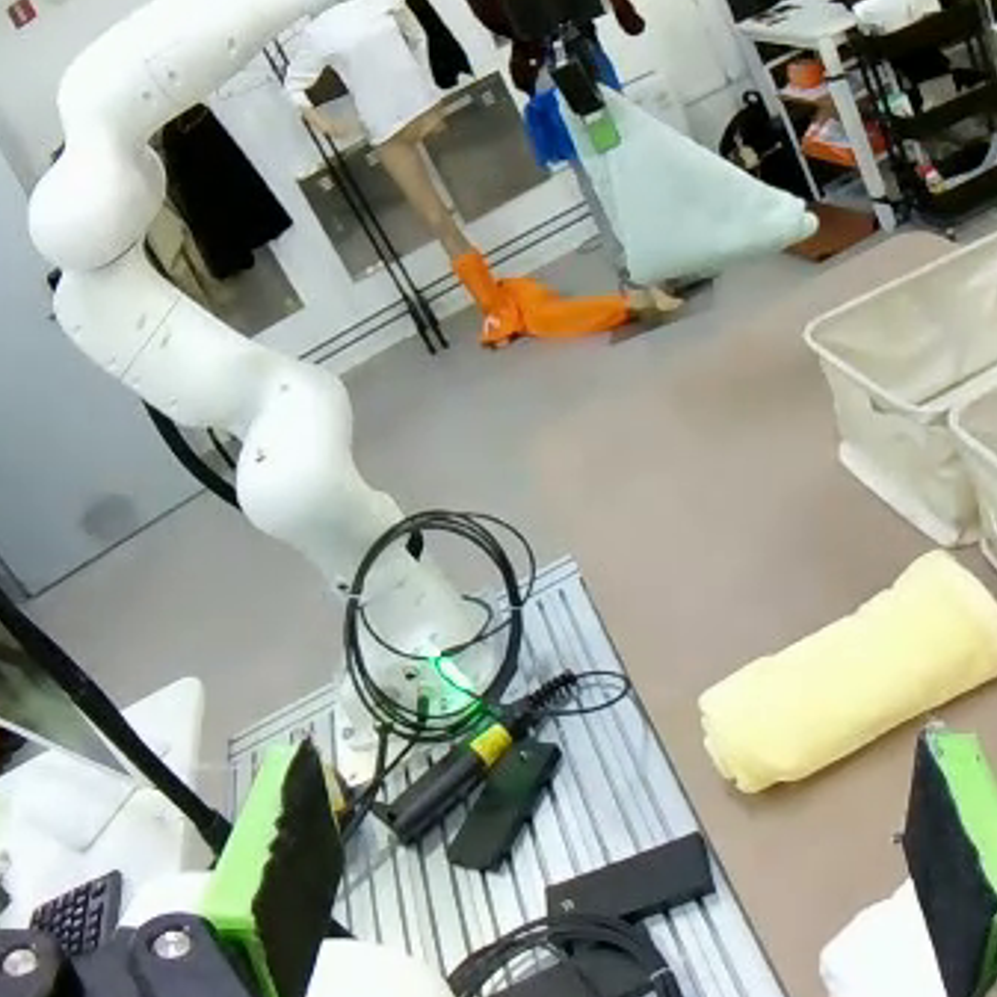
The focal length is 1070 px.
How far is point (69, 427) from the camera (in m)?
3.964
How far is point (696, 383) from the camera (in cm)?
126.8
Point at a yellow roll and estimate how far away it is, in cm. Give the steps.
Location: (930, 640)
Edge pixels: (716, 766), (988, 598)
Size in the image = sqrt((988 - 716)^2 + (766 - 598)^2) = 320 px
Actual size: about 21.6 cm
Depth = focal length * actual size / size in the image = 1070 * 21.6 / 320 = 72.2 cm
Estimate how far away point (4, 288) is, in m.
3.688
